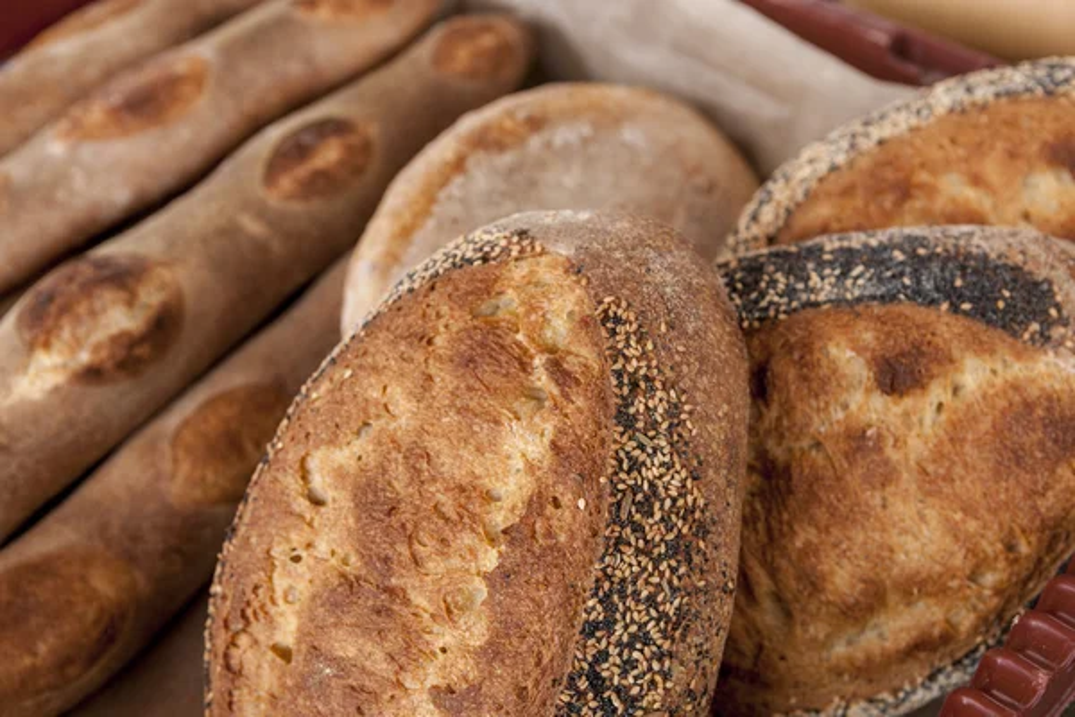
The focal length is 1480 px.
camera proximity the spot at pixel column 11, row 131 vs the crusty bread loaf near column 554, row 174: the crusty bread loaf near column 554, row 174
camera proximity the spot at pixel column 171, row 17 vs the spot at pixel column 140, row 350: the spot at pixel column 140, row 350
point-to-point distance the spot at pixel column 296, row 497–the crusty bread loaf near column 554, row 174: 167 mm
depth to the spot at pixel column 296, row 497: 390 mm
spatial distance the spot at pixel column 171, row 17 to the spot at pixel column 11, row 131: 84 mm
